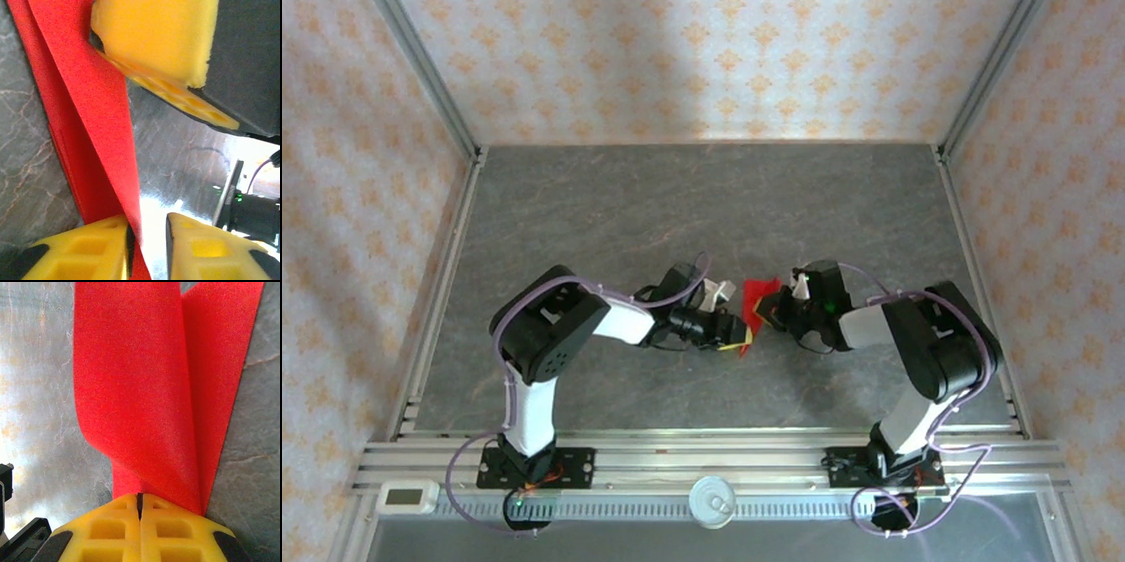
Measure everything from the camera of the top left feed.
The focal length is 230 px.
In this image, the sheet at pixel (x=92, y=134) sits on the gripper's left.
